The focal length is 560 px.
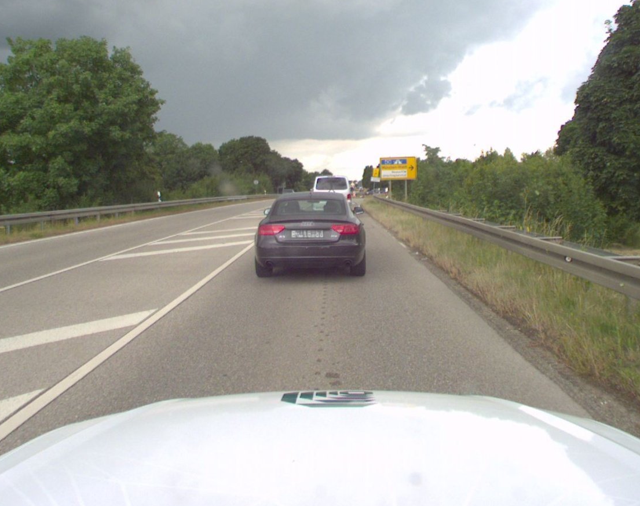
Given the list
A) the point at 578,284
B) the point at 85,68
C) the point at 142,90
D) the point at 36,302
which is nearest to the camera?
the point at 578,284

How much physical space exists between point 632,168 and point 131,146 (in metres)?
23.9

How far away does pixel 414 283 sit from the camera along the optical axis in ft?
28.2

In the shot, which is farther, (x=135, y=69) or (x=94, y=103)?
(x=135, y=69)

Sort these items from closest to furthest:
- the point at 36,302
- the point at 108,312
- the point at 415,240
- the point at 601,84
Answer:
the point at 108,312 → the point at 36,302 → the point at 415,240 → the point at 601,84

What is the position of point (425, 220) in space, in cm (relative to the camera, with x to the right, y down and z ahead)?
(327, -106, 1757)

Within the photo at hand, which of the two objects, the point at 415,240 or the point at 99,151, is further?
the point at 99,151

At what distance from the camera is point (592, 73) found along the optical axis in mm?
17161

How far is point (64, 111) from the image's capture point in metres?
25.4

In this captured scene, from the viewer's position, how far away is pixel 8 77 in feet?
86.8

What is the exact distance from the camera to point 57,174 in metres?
25.3

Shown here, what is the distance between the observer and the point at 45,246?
14.9 meters

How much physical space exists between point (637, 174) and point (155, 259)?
12362 millimetres

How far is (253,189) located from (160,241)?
59960 millimetres

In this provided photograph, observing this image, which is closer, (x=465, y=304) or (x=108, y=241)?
(x=465, y=304)

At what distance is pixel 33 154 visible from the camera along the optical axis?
2567cm

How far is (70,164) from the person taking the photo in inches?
1081

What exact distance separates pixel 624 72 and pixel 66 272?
1487 cm

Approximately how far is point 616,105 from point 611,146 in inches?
51.0

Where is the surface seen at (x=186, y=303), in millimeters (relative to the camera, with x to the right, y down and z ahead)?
(-1745, 615, 7449)

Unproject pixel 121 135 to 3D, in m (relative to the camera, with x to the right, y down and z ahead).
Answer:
(-9.61, -5.64, 26.60)

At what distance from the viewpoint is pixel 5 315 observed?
6.79 meters

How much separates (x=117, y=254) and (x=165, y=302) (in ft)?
19.3
